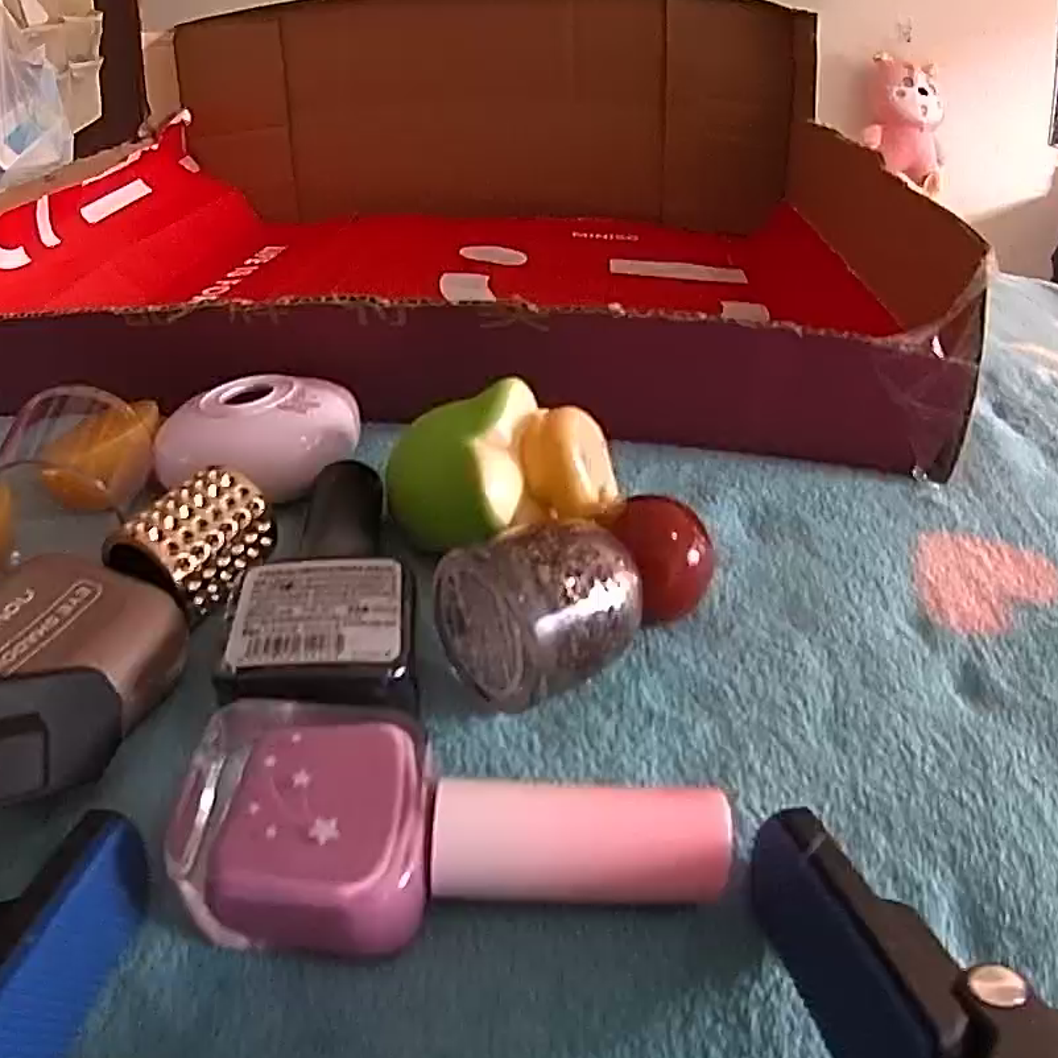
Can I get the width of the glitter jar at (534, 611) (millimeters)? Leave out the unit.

37

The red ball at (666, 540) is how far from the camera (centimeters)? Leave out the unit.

15.0

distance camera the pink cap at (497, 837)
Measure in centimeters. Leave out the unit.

10.5

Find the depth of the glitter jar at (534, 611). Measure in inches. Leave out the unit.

5.3

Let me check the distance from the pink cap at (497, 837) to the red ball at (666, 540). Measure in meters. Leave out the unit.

0.072

